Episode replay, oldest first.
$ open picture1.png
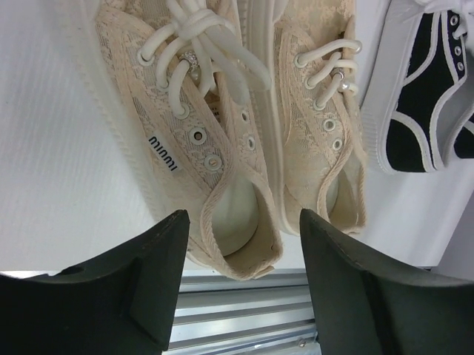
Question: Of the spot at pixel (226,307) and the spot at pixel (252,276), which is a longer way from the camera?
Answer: the spot at pixel (226,307)

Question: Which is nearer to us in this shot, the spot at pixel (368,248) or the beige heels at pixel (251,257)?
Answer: the spot at pixel (368,248)

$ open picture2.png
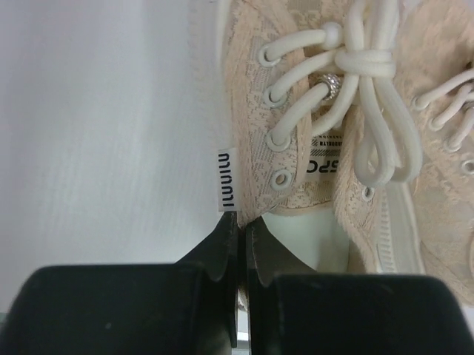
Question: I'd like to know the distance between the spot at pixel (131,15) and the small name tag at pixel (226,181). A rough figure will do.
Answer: 143 millimeters

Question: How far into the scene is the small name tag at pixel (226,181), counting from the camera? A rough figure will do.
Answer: 122 millimeters

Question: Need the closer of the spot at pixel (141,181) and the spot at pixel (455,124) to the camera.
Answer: the spot at pixel (455,124)

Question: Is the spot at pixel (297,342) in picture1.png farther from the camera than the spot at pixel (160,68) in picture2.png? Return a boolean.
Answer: true

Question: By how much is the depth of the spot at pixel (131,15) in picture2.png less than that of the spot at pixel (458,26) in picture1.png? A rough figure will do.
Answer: 81 millimeters

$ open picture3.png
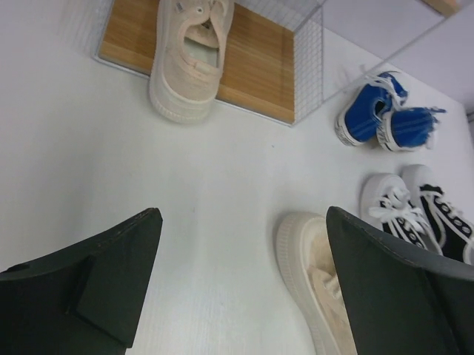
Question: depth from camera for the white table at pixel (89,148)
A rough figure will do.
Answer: 322 millimeters

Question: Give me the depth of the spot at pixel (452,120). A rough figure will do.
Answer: 748 millimeters

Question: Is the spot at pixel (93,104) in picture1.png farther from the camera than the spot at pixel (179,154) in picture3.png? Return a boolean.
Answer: false

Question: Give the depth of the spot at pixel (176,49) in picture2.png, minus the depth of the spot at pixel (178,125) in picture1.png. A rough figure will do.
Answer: 46 millimeters

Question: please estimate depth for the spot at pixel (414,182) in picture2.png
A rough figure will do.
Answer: 177 millimeters

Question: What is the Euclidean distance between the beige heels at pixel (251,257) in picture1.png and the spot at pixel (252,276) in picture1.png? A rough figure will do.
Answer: 14 millimeters

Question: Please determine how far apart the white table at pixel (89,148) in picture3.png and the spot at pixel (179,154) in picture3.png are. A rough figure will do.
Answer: 104 millimeters

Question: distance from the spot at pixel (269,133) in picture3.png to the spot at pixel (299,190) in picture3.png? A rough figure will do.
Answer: 99 millimeters

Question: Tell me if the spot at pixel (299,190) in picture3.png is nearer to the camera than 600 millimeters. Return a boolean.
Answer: true

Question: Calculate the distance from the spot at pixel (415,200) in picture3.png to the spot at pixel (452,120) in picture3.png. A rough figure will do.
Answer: 368 millimeters

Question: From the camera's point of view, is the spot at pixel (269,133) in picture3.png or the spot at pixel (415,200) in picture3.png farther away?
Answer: the spot at pixel (415,200) in picture3.png

